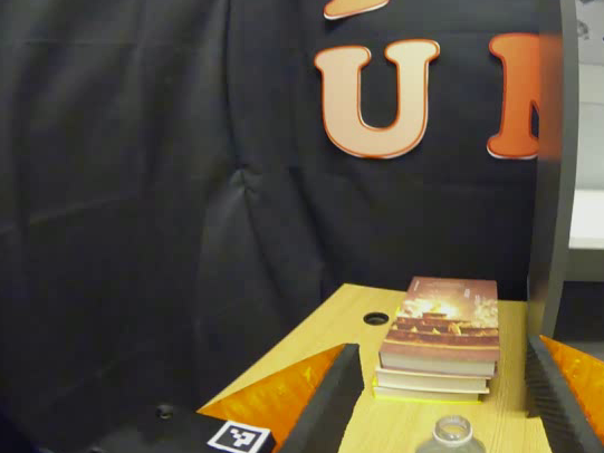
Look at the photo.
The camera sees the surface at (395,213) at a depth of 85.3 centimetres.
The distance between the lens and the surface at (372,411) is 50.7 centimetres.
Ranking the surface at (269,373) and the surface at (266,180) by depth, the farther comes out as the surface at (266,180).
From where the picture was taken, the surface at (603,391) is about 7.4 centimetres away.
